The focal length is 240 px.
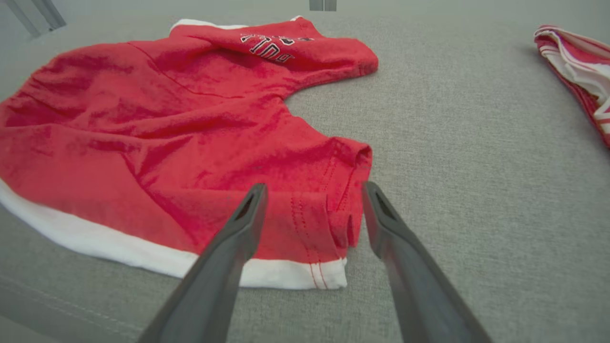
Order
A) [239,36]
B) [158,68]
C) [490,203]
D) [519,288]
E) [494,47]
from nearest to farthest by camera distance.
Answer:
[519,288] → [490,203] → [158,68] → [239,36] → [494,47]

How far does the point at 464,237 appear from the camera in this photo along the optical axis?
0.140 m

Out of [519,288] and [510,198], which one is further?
[510,198]

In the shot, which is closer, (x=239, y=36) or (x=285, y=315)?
(x=285, y=315)

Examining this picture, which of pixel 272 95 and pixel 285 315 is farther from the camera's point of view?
pixel 272 95

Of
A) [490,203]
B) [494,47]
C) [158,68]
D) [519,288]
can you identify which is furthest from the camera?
[494,47]

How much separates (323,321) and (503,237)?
11.8 centimetres

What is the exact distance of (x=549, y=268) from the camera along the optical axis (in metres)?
0.128

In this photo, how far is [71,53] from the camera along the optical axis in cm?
17.9

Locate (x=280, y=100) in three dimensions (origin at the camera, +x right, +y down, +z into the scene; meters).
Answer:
(-0.019, -0.059, 0.197)

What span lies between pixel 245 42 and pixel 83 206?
0.180 metres

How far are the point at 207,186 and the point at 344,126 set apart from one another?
4.47 inches

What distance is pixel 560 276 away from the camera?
4.92 inches

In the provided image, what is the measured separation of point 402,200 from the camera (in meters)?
0.153

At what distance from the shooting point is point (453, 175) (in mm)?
161

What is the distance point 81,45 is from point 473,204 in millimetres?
516

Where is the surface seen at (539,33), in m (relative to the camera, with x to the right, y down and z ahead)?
(0.262, -0.152, 0.244)

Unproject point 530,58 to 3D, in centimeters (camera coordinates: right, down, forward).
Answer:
(25.2, -12.5, 24.8)

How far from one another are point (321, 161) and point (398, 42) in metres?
0.205

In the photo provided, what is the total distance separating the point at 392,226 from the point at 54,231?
0.657 feet

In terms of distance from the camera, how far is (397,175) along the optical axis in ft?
0.534

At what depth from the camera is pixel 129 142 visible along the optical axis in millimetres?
169

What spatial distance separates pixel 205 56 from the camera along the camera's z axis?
22.1cm
